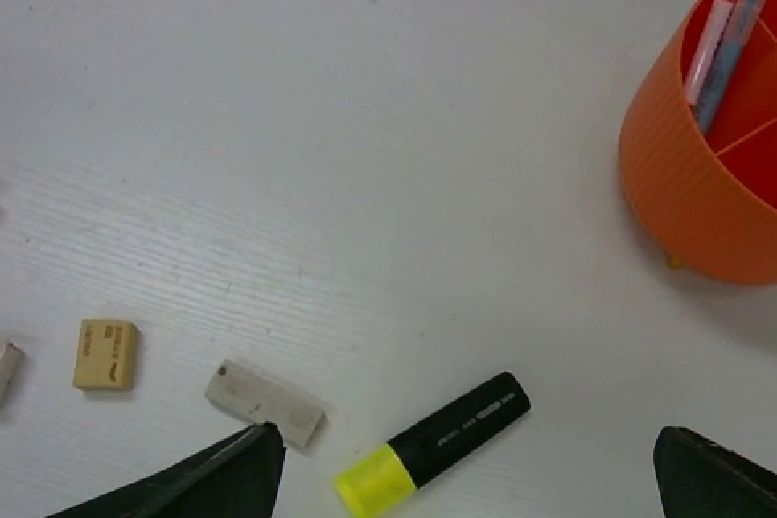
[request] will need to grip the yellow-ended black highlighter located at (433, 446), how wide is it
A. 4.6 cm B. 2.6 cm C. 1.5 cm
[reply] B.
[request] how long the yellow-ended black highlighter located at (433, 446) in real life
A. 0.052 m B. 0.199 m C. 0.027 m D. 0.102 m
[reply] D.
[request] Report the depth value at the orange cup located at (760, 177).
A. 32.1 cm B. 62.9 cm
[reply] A.
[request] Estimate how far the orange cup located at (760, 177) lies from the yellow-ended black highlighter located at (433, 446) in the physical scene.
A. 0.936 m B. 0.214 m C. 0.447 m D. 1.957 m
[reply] B.
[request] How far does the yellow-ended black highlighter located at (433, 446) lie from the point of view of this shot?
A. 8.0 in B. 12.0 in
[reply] B.
